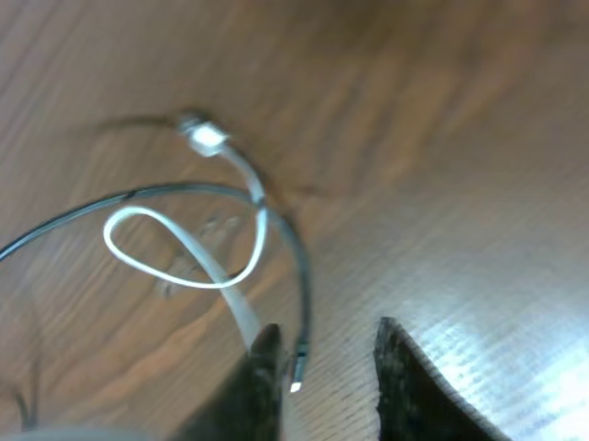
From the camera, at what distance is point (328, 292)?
0.23 m

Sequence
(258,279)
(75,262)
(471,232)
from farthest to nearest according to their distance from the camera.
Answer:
(75,262) > (258,279) > (471,232)

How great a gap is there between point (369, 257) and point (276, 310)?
0.07m

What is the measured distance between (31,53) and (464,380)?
1.087 feet

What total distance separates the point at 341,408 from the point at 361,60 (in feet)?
0.65

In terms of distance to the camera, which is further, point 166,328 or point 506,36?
point 166,328

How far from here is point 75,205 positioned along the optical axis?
0.28m

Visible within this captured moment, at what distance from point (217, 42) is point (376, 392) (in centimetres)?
21.6

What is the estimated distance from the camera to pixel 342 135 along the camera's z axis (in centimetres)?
20.3

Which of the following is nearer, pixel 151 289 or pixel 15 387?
pixel 151 289

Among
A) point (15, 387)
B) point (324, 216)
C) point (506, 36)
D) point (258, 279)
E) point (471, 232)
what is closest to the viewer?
point (506, 36)

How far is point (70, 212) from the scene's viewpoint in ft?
0.94

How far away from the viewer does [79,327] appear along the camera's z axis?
0.31 m

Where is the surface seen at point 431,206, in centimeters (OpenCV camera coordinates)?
(6.8, -0.7, 19.4)

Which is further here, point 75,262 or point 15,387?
point 15,387

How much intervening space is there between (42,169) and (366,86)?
0.761 feet

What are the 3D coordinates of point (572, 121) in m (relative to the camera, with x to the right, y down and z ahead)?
(0.121, -0.043, 0.164)

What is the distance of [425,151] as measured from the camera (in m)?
0.19

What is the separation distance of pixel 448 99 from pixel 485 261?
3.17 inches

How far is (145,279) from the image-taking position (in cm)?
27.4

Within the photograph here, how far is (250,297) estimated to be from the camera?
0.805 ft

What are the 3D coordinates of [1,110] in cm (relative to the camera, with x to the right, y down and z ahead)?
(-20.3, -7.7, 28.8)

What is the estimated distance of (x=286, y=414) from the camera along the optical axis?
0.837ft
